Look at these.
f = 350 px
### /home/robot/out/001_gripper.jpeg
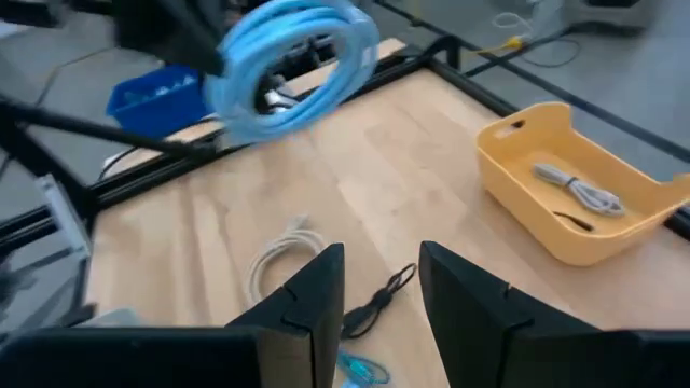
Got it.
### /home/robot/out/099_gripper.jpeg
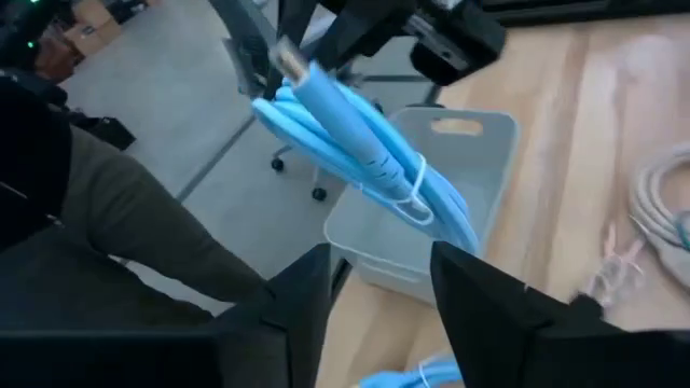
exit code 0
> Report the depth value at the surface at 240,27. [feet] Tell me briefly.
4.0 ft, roughly.
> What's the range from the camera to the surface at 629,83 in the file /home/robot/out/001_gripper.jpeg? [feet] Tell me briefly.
Close to 6.0 ft.
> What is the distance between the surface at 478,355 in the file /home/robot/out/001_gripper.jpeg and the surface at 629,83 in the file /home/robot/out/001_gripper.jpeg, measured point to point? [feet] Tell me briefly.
roughly 7.8 ft
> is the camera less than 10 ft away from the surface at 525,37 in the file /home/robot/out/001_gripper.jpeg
Yep
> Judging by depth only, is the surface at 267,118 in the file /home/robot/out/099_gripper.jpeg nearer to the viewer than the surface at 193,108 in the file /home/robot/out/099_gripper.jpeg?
Yep
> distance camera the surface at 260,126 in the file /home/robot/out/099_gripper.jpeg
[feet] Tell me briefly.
The surface at 260,126 in the file /home/robot/out/099_gripper.jpeg sits about 7.2 ft away.
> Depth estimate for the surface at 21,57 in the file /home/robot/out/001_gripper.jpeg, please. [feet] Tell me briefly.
Approximately 15.0 ft.
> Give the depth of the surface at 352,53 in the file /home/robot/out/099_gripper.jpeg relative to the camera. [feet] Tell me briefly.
Somewhere near 0.6 ft.
